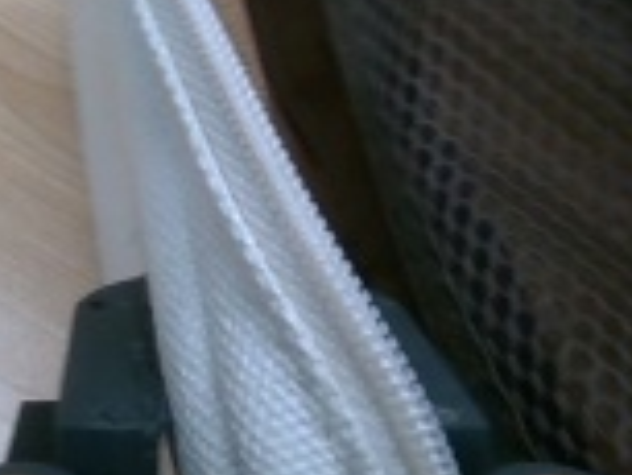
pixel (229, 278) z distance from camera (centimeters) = 8.5
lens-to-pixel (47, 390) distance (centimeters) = 16.5
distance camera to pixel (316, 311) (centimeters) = 8.1
